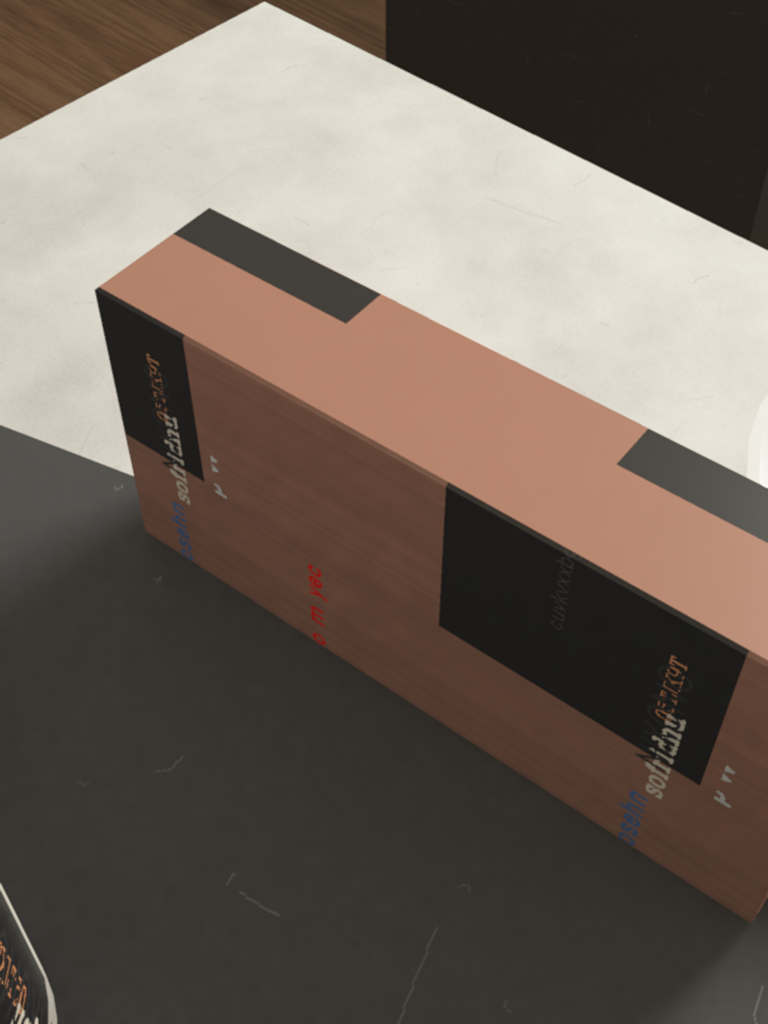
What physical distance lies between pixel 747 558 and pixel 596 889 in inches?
3.68

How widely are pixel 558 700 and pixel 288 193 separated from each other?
0.249 m

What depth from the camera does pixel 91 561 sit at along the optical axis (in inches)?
14.33

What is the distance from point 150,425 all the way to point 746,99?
1200mm

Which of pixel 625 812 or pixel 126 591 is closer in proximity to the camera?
pixel 625 812

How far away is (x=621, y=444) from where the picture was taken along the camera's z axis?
27.2 cm

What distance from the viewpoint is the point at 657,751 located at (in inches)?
10.90

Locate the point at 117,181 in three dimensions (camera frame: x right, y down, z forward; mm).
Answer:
(-95, -118, 477)

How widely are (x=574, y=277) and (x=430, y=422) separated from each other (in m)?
0.184

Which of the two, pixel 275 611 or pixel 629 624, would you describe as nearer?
pixel 629 624

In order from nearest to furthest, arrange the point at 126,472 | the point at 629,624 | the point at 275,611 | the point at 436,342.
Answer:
the point at 629,624
the point at 436,342
the point at 275,611
the point at 126,472

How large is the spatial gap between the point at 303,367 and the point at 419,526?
43 millimetres

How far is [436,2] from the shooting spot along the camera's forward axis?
1597 millimetres

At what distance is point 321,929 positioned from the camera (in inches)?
11.66

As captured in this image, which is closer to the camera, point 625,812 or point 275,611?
point 625,812

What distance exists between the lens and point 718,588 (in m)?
0.248

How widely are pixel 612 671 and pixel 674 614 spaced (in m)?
0.028

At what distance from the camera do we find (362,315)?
0.977 feet

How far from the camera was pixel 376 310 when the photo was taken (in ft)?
0.981

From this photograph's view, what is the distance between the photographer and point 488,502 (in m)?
0.262

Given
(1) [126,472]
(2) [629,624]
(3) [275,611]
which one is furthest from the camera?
(1) [126,472]

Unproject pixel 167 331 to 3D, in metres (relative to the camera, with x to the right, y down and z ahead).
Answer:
(-0.048, -0.040, 0.296)

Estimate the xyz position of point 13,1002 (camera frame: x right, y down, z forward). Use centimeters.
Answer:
(-6.5, 8.6, 23.5)
